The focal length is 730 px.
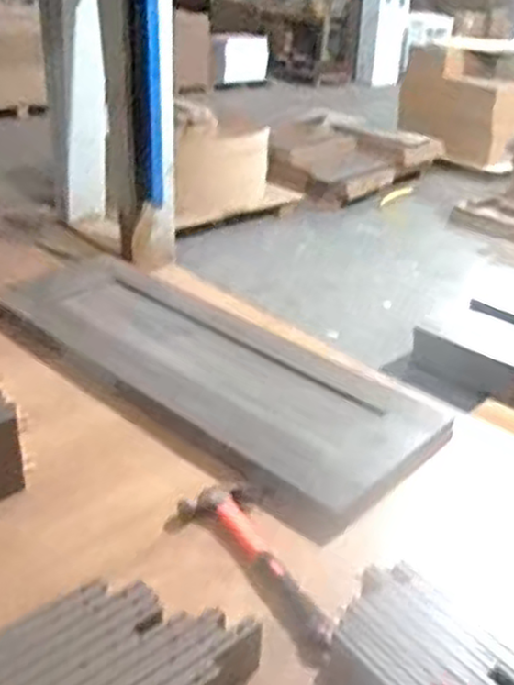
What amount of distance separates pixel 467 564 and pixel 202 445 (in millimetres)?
382

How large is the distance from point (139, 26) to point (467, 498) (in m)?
2.216

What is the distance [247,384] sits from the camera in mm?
1132

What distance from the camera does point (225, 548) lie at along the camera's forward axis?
882mm

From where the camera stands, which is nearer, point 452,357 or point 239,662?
point 239,662

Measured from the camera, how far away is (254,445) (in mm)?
1026

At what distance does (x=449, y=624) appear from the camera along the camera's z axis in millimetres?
686

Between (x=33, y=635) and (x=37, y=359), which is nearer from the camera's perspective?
(x=33, y=635)

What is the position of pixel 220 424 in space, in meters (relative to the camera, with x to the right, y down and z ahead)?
(-0.052, 0.117, 1.063)

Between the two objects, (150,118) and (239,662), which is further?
(150,118)

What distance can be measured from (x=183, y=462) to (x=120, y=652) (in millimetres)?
341

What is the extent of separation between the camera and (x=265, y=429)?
1047 mm

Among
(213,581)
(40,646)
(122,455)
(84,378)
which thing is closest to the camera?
(40,646)

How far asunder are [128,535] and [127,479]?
0.093 m

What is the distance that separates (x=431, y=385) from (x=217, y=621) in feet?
7.083

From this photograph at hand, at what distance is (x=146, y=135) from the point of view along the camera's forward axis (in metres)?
2.810

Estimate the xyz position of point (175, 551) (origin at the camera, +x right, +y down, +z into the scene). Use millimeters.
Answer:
(-96, 248, 884)

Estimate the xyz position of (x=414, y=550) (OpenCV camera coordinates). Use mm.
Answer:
(190, 251, 887)

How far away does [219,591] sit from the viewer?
2.758 feet

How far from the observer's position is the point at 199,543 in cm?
89.2

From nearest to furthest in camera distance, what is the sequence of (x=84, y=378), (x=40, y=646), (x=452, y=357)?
(x=40, y=646) < (x=84, y=378) < (x=452, y=357)

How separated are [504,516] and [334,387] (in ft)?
1.020

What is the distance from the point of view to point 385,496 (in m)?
0.950
